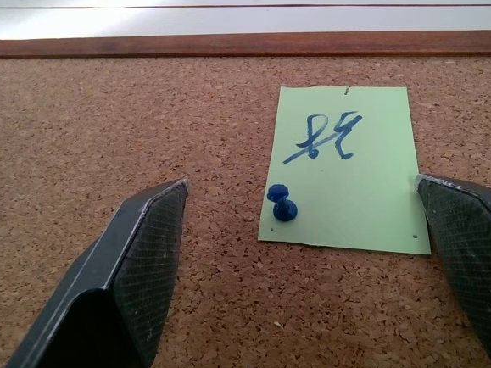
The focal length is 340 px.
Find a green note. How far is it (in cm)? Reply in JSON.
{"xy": [353, 192], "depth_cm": 11.3}
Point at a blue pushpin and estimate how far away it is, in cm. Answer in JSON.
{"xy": [285, 209], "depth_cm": 10.8}
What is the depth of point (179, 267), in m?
0.105
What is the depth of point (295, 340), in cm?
8.8
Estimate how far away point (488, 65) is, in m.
0.141
